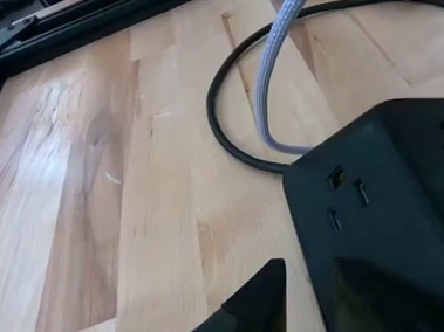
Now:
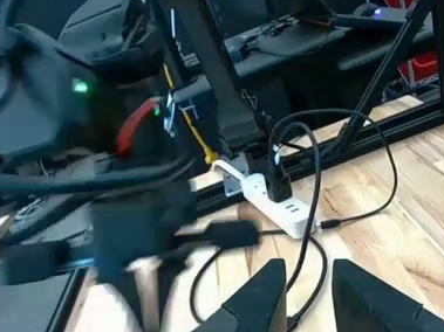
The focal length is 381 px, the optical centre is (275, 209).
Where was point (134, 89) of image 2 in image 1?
moved
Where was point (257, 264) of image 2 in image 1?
[323, 54]
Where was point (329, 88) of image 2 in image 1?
out of view
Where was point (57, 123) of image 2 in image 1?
out of view
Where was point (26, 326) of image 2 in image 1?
out of view
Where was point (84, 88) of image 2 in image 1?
out of view
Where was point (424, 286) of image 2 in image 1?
out of view
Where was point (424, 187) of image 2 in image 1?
out of view
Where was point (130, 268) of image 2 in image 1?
out of view
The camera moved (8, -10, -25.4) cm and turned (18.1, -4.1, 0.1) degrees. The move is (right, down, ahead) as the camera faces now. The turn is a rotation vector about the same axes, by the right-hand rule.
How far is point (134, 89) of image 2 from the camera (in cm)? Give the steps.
Match in image 1: it moved, so can't triangulate
Depth ~ 28.9 cm
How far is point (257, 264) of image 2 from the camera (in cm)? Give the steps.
Match in image 1: (323, 54)
Lens distortion: small
Without the rotation = (323, 54) rotated by (-18.1, 4.1, -0.1) degrees = (347, 181)
Parallax in x = 347 - 257 = 90 px
Pixels from centre = 347 - 275 = 72 px
Depth = (focal length * move right - pixels from centre * move ahead) / parallax = (381 * 8 - 72 * (-25.4)) / 90 = (3048 - (-1828.8)) / 90 = 4876.8 / 90 = 54.2 cm
